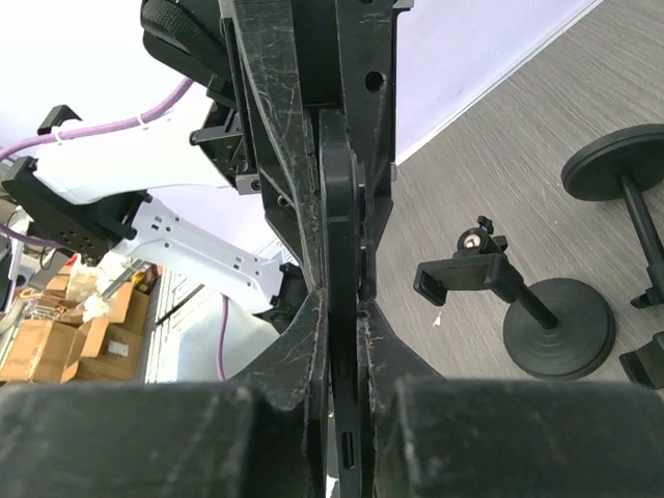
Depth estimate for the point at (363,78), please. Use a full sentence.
The picture puts the point at (363,78) at a depth of 17 cm.
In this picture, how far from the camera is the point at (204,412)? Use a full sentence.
The depth at the point at (204,412) is 3 cm.
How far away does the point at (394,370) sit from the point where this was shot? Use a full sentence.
From the lens, the point at (394,370) is about 8 cm away.
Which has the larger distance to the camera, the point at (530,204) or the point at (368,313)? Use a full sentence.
Between the point at (368,313) and the point at (530,204), the one that lies farther from the camera is the point at (530,204).
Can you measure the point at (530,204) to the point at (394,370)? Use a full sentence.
The point at (530,204) and the point at (394,370) sit about 54 cm from each other.
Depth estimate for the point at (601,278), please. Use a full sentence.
In this image, the depth of the point at (601,278) is roughly 46 cm.
